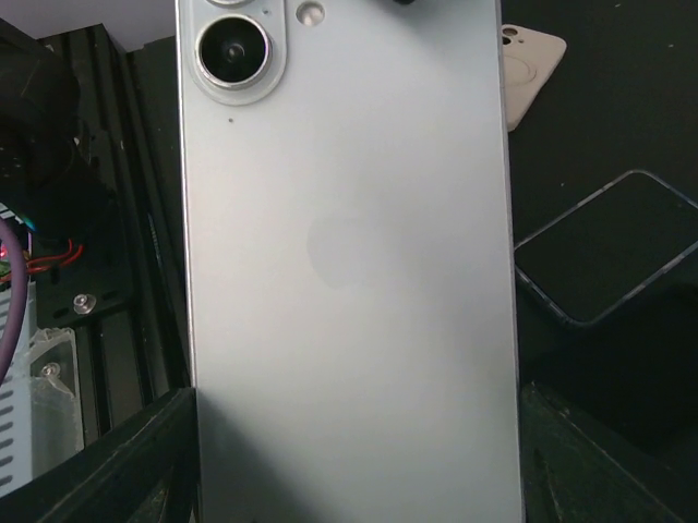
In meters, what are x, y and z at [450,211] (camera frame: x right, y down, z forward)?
(0.023, -0.011, 0.091)

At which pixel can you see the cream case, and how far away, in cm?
(533, 55), 42.7 cm

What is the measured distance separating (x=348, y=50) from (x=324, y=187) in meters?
0.029

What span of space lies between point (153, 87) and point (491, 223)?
0.471 m

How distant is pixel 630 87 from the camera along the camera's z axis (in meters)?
0.410

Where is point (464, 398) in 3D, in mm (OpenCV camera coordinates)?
(26, 29, 92)

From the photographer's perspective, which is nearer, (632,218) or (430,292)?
(430,292)

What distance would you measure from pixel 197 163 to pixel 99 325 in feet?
0.888

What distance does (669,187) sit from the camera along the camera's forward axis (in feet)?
1.089

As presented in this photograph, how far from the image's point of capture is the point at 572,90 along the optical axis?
412 millimetres

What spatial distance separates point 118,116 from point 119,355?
258 millimetres

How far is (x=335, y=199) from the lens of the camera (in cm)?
9.0

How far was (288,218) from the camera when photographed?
0.090 m

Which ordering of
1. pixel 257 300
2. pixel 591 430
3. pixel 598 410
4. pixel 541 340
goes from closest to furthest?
pixel 591 430 → pixel 257 300 → pixel 598 410 → pixel 541 340

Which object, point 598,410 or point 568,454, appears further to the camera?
point 598,410

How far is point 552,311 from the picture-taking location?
0.951 feet

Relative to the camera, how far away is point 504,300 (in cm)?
9.2

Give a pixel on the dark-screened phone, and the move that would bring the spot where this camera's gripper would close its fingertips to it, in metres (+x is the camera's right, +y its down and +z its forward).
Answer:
[610, 262], offset (0.187, -0.034, 0.206)

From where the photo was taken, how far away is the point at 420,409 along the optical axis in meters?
0.091
